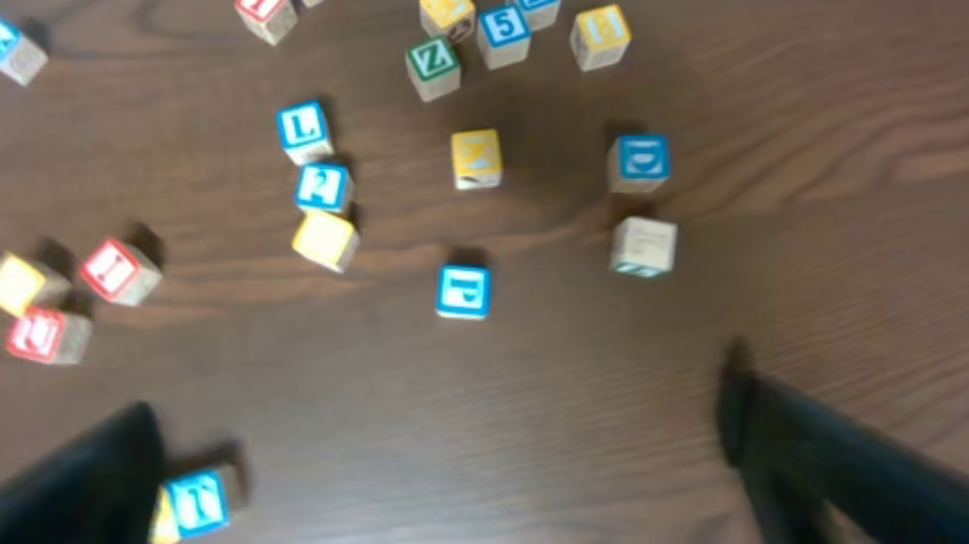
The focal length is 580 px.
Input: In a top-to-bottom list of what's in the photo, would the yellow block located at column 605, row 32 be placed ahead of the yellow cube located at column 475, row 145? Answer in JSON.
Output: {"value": "yes"}
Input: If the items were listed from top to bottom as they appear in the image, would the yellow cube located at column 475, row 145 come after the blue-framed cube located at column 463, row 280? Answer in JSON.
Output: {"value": "no"}
